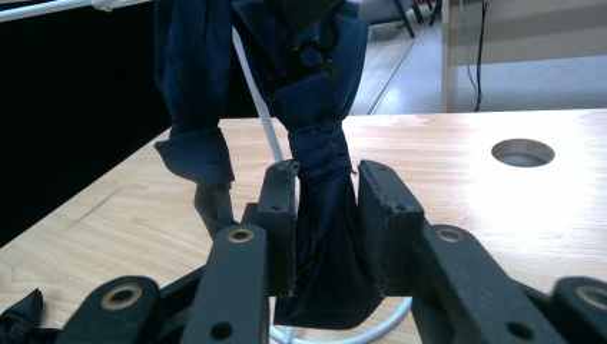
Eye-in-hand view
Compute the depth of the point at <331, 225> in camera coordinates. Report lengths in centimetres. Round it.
10 cm or so.
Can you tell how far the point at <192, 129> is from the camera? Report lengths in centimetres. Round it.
It's roughly 10 cm from the lens.
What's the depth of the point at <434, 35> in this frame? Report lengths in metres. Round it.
2.71 m or so.
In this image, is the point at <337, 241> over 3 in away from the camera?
yes
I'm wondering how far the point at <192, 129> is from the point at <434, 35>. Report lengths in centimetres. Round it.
About 310 cm, straight-line.
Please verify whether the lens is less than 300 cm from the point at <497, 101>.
yes
